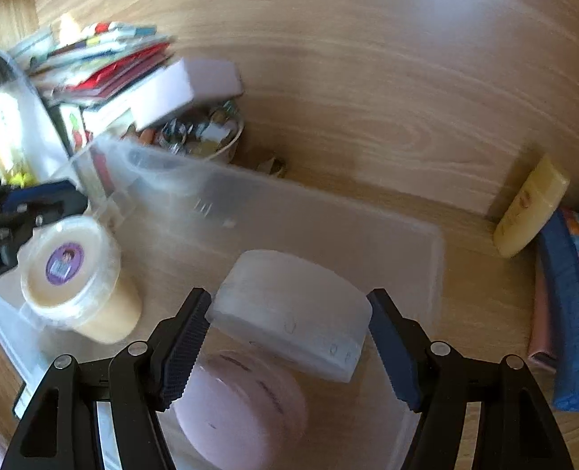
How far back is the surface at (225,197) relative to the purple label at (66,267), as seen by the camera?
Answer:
Around 0.067 m.
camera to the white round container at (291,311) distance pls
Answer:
Around 0.087 m.
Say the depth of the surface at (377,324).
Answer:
Around 0.098 m.
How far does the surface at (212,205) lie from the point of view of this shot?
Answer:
Around 0.205 m.
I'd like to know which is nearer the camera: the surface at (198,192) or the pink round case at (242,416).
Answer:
The pink round case at (242,416).
